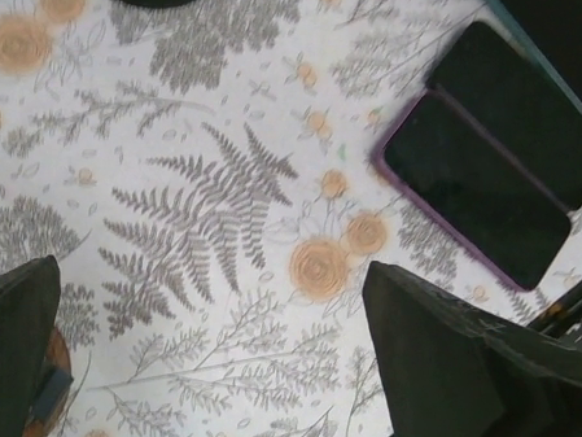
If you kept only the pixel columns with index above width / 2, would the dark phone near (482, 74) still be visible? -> yes
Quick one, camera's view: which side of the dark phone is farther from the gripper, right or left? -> right
